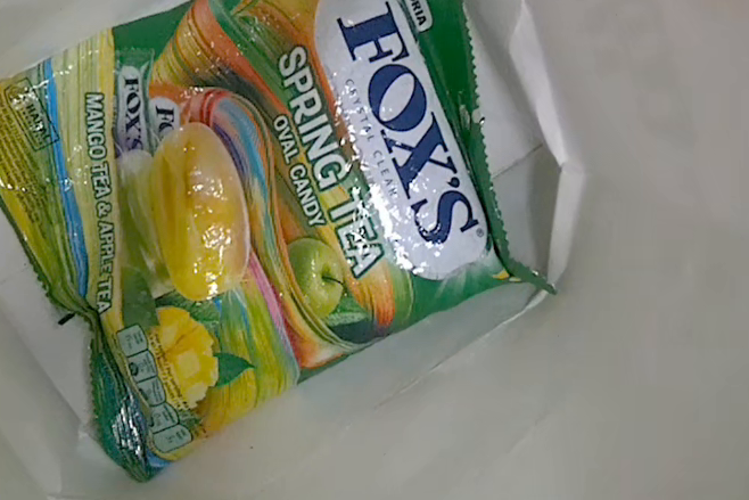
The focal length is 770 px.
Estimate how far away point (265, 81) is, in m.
0.254
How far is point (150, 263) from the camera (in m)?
0.248
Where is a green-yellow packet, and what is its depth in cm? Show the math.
Location: (237, 177)
Edges: (42, 286), (476, 94)
Apparent size = sqrt((476 - 42)^2 + (286 - 94)^2) = 475 px
Physical size: about 15.0 cm
Distance = focal length * physical size / apparent size = 770 * 15.0 / 475 = 24.3 cm
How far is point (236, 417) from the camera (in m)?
0.255
